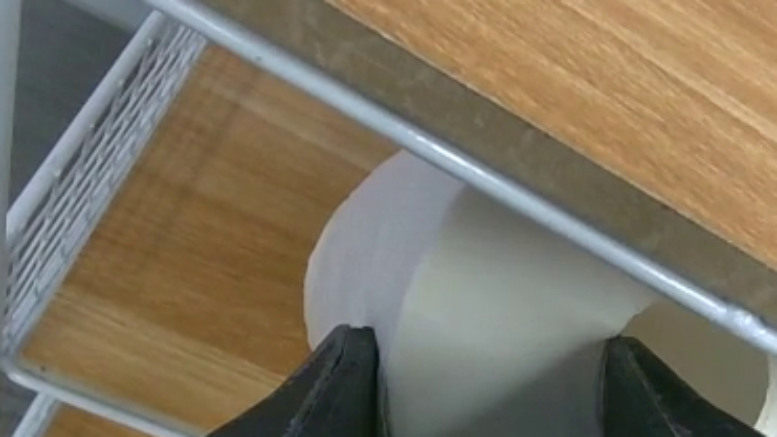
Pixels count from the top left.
How far are the pincers' tips from the cream ragged roll at (x=493, y=314)? -> 1.9 centimeters
